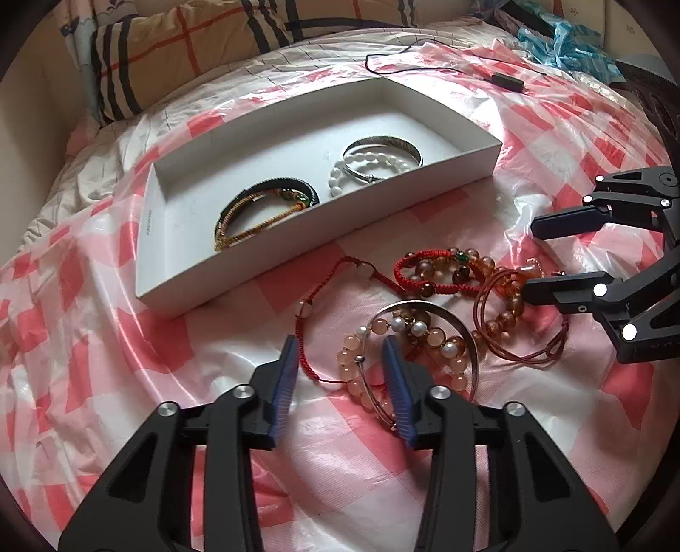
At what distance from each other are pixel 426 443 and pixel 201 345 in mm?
133

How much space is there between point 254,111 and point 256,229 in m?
0.18

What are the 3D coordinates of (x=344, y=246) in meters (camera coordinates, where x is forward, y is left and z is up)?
(0.165, -0.004, 0.019)

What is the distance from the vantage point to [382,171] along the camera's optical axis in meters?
0.20

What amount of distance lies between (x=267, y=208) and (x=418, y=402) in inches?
6.71

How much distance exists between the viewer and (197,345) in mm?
139

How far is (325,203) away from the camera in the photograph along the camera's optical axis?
140mm

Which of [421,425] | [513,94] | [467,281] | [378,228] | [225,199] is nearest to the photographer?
[421,425]

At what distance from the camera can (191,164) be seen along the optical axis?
0.765 ft

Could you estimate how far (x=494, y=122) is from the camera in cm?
21.4

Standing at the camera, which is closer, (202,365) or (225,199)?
(202,365)

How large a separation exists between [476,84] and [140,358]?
1.637 ft

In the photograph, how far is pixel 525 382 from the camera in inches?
3.80

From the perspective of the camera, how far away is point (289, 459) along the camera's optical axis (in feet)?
0.30

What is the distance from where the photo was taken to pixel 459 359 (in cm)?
11.4

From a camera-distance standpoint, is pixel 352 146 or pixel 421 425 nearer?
pixel 421 425

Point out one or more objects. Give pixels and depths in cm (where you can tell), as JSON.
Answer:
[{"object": "small box", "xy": [505, 80]}, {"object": "plaid pillow", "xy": [169, 55]}, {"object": "red cord bracelet", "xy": [340, 265]}, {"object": "silver bangle", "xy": [414, 148]}, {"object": "shallow white box", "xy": [319, 237], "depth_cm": 16.0}, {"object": "blue plastic bag", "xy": [565, 38]}]

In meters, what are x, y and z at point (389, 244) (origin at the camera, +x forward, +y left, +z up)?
(0.163, -0.032, 0.020)
